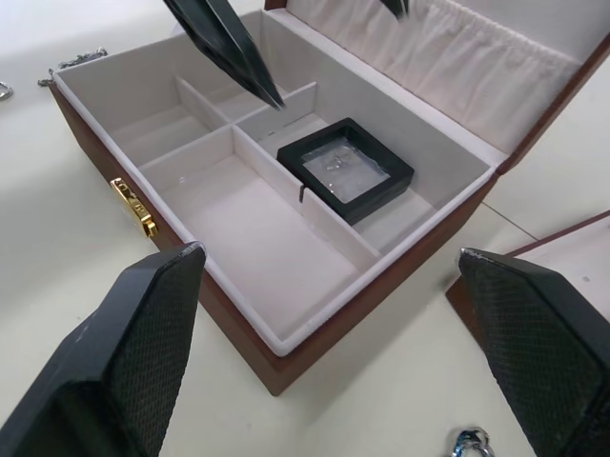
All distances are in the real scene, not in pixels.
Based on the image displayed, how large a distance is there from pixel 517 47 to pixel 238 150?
0.596 feet

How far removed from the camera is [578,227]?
240mm

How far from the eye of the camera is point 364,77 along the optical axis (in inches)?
10.07

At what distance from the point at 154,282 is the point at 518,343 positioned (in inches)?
2.96

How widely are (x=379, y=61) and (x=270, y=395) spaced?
0.763 ft

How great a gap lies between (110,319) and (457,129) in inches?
9.32

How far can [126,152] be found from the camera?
0.264 m

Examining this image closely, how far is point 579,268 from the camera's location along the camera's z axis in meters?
0.240

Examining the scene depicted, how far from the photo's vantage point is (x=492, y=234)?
0.270m

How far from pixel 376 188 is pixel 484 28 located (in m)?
0.111

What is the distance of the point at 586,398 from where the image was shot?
0.197 feet

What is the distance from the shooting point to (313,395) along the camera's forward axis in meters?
0.191

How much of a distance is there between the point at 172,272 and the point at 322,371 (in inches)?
5.55

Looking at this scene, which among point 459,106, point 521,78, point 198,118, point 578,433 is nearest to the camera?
point 578,433

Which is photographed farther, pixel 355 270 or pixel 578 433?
pixel 355 270

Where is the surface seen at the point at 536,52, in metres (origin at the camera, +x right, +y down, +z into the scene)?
(0.126, -0.095, 0.199)

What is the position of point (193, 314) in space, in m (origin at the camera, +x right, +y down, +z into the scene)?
(-0.028, 0.022, 0.095)

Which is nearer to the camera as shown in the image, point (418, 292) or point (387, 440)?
point (387, 440)

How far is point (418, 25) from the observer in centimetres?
23.7

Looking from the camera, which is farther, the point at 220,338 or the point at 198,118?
the point at 198,118

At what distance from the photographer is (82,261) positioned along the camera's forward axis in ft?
0.718

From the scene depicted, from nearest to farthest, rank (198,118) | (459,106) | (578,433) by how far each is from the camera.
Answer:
(578,433) < (459,106) < (198,118)

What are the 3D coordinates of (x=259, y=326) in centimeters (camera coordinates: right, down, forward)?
(-1.8, 4.0, 15.1)
